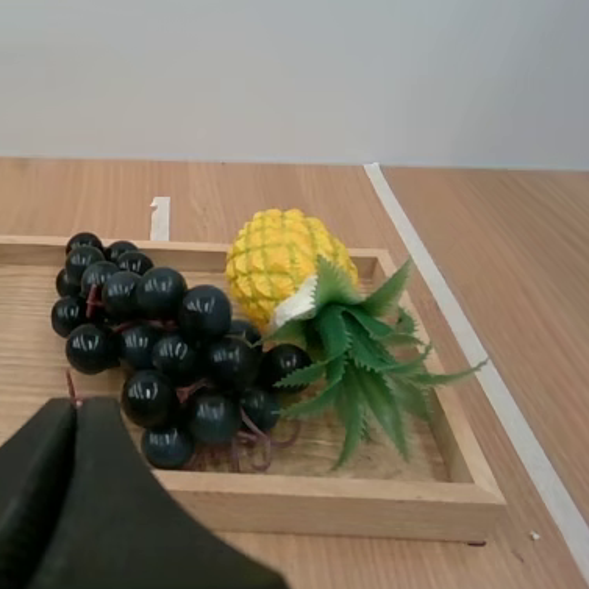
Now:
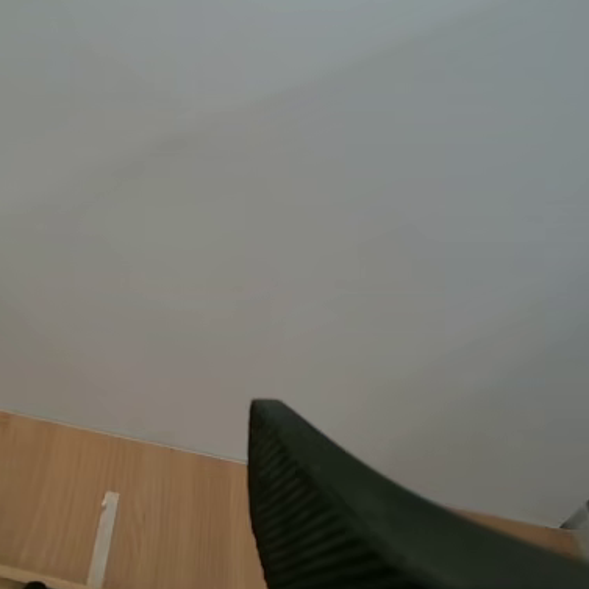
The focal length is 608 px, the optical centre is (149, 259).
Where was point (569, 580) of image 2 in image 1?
on the gripper
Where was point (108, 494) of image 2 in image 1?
[157, 198]
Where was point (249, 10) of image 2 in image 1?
out of view
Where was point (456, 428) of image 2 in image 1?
[557, 37]
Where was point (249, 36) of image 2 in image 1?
out of view
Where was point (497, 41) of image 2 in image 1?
out of view
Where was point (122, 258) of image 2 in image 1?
out of view
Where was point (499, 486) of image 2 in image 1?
out of view
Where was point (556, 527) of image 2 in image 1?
out of view
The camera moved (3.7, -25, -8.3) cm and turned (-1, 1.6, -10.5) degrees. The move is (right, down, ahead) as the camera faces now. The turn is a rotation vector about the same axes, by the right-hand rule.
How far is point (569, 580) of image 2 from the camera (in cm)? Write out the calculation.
Same point in image 1: it moves with the camera, so can't triangulate
Depth by eye: about 5.5 cm
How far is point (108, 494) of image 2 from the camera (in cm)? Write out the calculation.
Same point in image 1: (157, 198)
Lens distortion: small
Corrected for the turn = (157, 198) rotated by (1, -1.6, 10.5) degrees = (152, 188)
Parallax in y = 188 - 494 = -306 px
Pixels from centre = 188 - 259 = -71 px
Depth = (focal length * move down - pixels from centre * move ahead) / parallax = (608 * (-25) - (-71) * (-8.3)) / (-306) = (-15200 - 589.3) / (-306) = -15789.3 / (-306) = 51.6 cm
